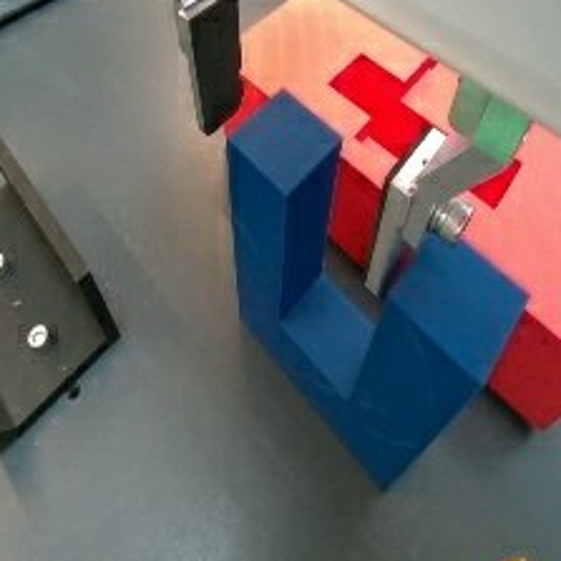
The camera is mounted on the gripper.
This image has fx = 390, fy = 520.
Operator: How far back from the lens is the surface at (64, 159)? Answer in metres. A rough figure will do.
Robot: 0.27 m
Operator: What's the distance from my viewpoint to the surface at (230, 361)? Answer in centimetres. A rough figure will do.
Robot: 21 cm
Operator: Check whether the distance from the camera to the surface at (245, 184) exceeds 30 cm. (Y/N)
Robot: N
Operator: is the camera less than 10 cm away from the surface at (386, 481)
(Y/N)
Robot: N
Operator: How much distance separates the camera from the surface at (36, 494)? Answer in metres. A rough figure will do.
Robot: 0.18 m
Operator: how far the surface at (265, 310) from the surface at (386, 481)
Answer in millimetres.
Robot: 80 mm
